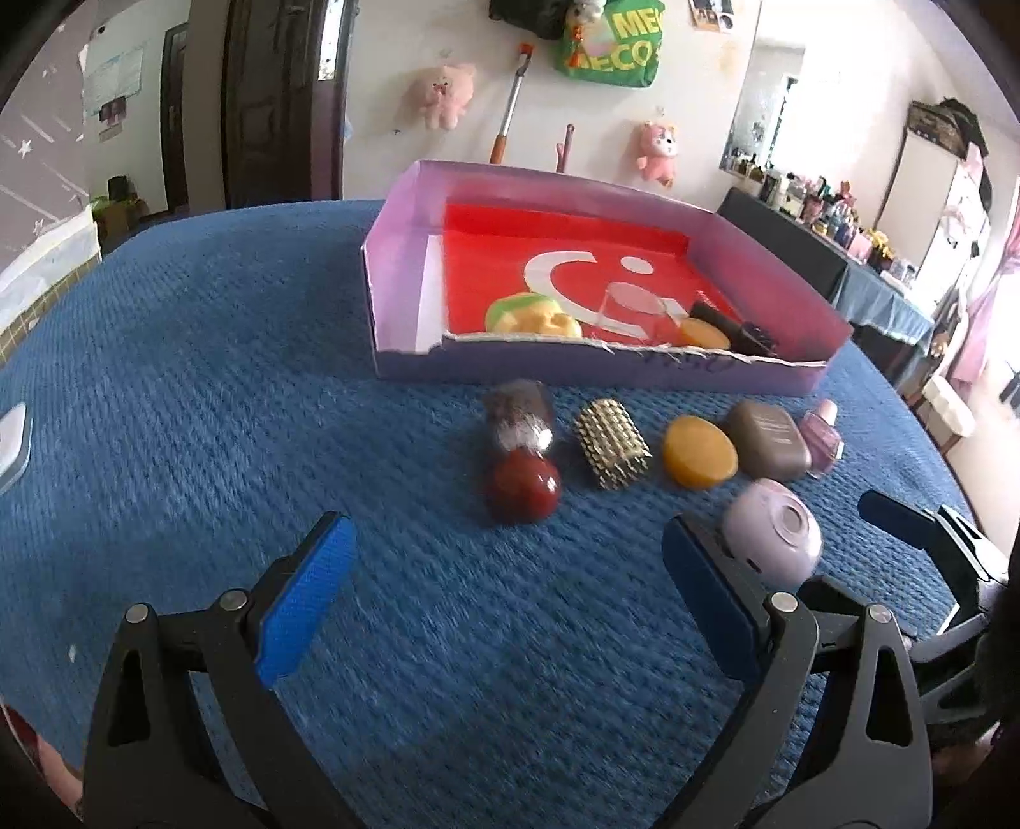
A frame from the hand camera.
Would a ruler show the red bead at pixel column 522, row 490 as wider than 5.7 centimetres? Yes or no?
No
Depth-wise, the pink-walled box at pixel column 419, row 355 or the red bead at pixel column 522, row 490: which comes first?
The red bead
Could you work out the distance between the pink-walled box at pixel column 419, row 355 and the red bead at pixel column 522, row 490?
Approximately 7.4 centimetres
